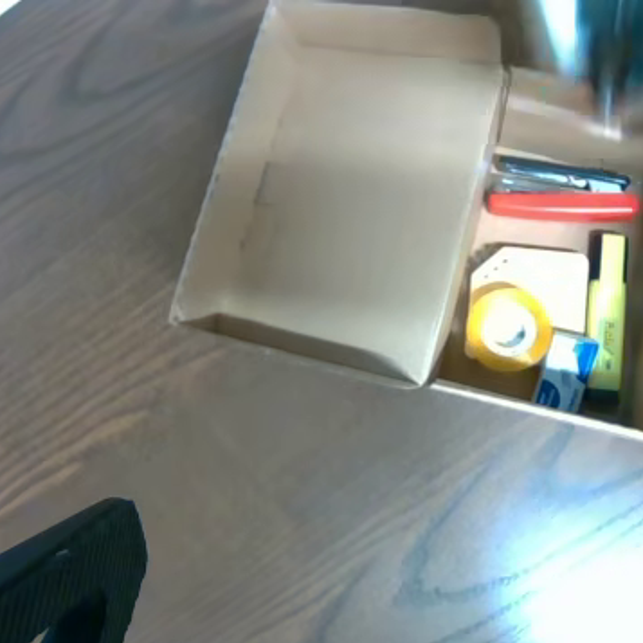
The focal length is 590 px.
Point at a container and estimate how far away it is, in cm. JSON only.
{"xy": [350, 200], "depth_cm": 33.3}
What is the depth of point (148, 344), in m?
0.436
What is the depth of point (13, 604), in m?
0.066
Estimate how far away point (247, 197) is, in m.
0.358
